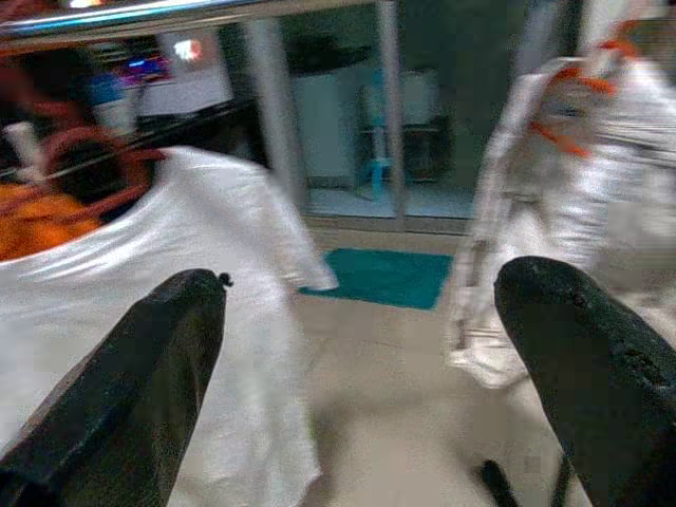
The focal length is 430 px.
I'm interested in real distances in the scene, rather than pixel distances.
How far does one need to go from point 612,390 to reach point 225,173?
36.2 centimetres

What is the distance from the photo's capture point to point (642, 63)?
0.34 metres

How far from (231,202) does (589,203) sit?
12.36 inches

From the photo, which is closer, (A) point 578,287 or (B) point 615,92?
(A) point 578,287

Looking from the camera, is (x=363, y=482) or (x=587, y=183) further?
(x=363, y=482)

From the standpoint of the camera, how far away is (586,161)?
380mm

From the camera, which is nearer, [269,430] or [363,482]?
[269,430]

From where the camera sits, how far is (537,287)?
3.34 inches

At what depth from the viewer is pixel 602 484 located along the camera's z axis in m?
0.07

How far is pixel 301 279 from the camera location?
19.16 inches

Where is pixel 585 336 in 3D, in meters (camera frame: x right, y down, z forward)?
(0.042, 0.015, 0.071)

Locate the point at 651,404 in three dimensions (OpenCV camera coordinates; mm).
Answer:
(43, 21, 59)

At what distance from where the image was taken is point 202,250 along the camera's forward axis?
377 mm

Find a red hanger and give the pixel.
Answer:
[90,168]

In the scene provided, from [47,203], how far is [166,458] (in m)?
0.40

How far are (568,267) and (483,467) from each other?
0.94 meters

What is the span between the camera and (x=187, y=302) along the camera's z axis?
0.08m

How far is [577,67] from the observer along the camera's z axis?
38.6 cm
